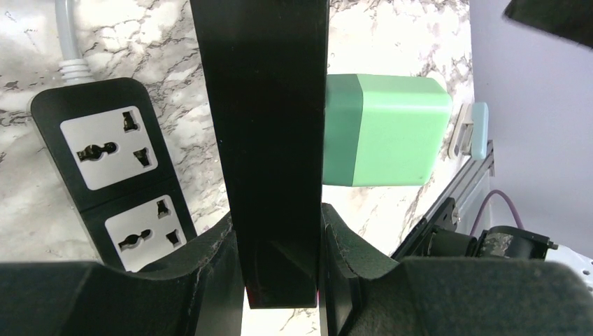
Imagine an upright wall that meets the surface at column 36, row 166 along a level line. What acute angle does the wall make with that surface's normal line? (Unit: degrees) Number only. 0
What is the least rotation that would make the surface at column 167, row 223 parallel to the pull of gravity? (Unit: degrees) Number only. 89
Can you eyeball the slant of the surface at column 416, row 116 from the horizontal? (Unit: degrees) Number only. 46
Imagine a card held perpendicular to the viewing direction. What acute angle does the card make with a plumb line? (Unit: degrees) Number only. 47
